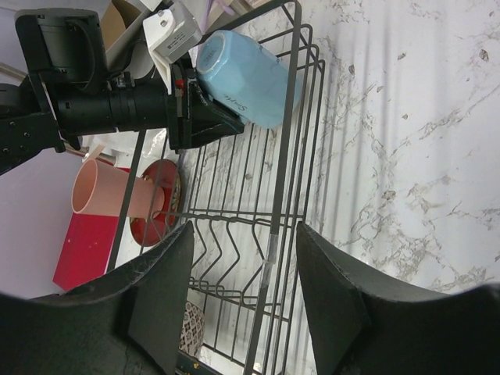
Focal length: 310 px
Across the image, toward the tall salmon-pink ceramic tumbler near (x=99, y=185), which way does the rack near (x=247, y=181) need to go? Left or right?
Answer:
left
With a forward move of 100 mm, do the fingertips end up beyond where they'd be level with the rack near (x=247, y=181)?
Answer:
nope
